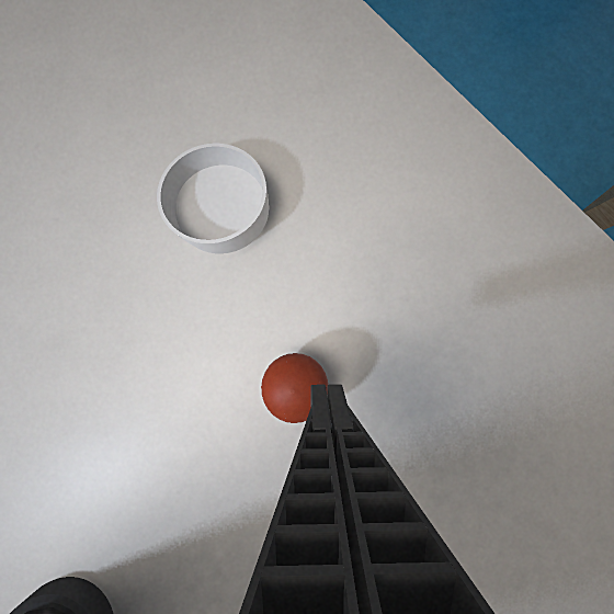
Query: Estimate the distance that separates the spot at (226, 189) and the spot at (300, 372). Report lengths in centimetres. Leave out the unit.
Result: 20.7
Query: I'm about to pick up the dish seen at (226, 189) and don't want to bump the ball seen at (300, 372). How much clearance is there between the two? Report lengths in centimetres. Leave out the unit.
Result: 11.7
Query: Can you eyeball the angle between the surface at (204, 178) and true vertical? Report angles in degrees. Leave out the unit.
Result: 90
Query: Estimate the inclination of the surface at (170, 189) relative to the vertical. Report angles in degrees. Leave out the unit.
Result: 4
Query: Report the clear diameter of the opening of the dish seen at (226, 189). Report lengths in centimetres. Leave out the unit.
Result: 9.8
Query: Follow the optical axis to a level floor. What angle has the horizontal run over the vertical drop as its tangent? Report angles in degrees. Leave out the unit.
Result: 10
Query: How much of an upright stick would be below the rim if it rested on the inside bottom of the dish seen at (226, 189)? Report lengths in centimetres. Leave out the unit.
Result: 2.4
